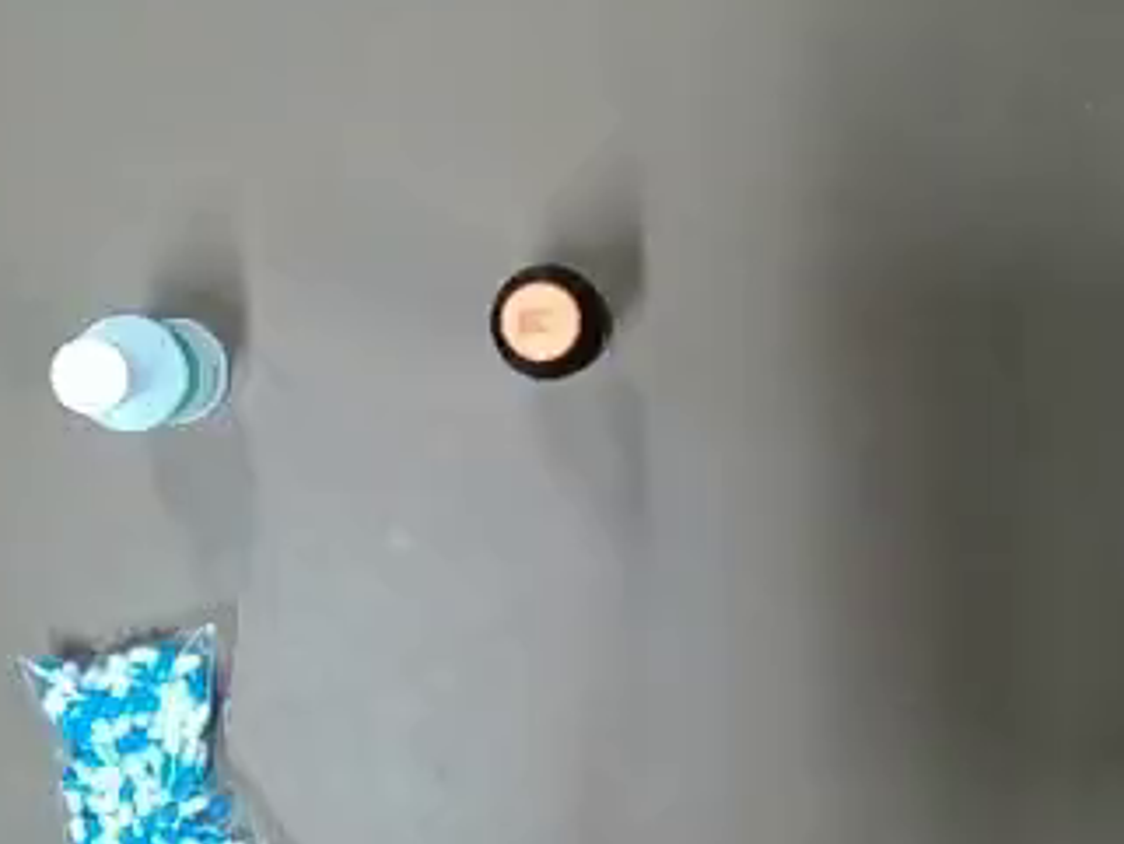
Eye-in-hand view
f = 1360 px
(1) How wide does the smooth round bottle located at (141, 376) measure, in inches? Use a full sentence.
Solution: The span of the smooth round bottle located at (141, 376) from edge to edge is 1.9 inches.
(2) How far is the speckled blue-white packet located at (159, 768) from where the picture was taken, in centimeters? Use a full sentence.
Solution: The distance from the camera to the speckled blue-white packet located at (159, 768) is 61.6 centimeters.
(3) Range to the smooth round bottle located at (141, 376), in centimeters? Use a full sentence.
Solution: The distance between the lens and the smooth round bottle located at (141, 376) is 52.7 centimeters.
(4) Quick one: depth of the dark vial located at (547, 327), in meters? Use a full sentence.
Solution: From the viewpoint of this photo, the dark vial located at (547, 327) is 0.510 meters away.
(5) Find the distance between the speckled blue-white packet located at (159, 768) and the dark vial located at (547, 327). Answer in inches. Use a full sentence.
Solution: The distance of the speckled blue-white packet located at (159, 768) from the dark vial located at (547, 327) is about 11.2 inches.
